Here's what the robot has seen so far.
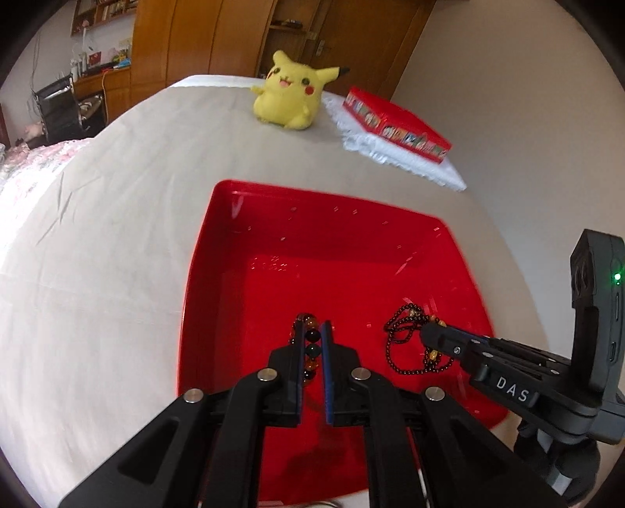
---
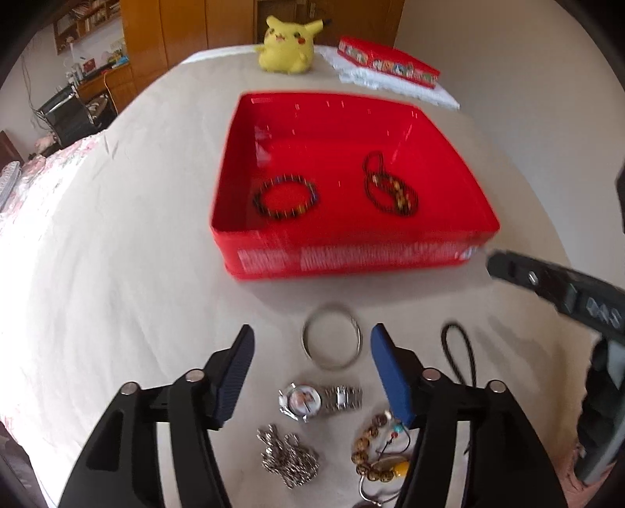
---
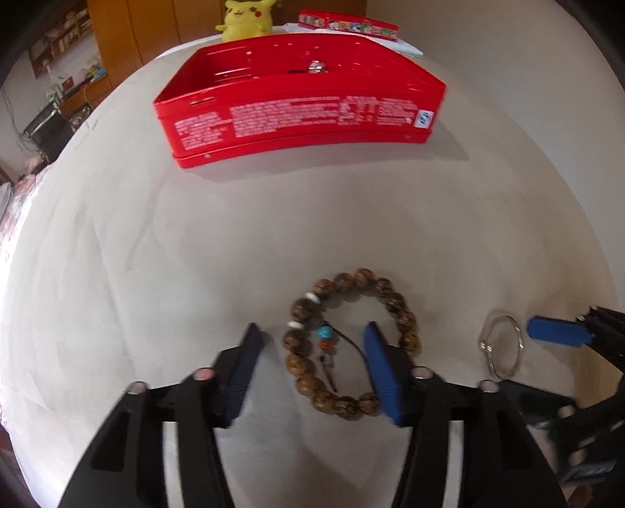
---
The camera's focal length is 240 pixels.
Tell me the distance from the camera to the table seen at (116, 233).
0.145 metres from the camera.
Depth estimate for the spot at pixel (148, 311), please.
0.121 metres from the camera.
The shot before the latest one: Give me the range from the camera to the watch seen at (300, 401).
Depth: 0.155 metres.
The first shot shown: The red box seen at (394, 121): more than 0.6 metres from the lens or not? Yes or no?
No
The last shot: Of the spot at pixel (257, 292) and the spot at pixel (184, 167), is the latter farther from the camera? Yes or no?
Yes
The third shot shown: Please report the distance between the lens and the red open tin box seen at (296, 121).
Roughly 0.162 metres from the viewpoint.
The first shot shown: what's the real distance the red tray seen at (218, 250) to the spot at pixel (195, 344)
That's roughly 0.093 metres.
